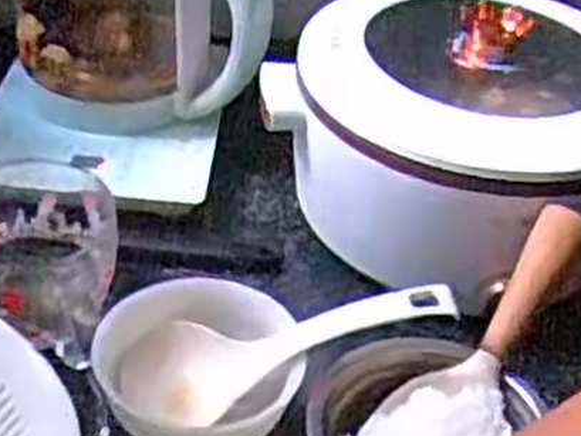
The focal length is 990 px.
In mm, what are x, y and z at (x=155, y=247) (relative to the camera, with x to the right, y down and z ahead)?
(-98, 22, 722)

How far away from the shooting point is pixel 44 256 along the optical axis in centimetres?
66.8

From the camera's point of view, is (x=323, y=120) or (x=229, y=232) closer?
(x=323, y=120)

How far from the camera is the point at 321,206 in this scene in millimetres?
688

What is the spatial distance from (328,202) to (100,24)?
0.734 feet

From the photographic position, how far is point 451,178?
0.59 metres

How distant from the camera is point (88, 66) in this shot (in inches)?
29.94

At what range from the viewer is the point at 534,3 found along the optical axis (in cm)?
74.4

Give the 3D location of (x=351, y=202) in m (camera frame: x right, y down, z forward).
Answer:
(0.041, -0.010, 0.654)

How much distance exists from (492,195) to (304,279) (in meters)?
0.18

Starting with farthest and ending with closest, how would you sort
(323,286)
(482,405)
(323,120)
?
1. (323,286)
2. (323,120)
3. (482,405)

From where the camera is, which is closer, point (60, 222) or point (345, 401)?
point (345, 401)

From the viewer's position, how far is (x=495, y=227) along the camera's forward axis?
1.992 ft

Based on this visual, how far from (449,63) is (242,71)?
169mm

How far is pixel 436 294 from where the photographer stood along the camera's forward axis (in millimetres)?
559

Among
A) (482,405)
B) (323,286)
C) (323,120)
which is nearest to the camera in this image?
(482,405)

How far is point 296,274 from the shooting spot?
2.383ft

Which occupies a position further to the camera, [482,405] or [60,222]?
[60,222]

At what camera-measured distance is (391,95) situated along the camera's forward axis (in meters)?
0.71

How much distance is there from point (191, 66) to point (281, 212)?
132 millimetres

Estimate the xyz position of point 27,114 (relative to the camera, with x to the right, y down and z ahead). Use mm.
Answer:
(-202, -80, 767)

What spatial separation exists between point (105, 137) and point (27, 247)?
140 millimetres

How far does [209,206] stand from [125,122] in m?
0.11
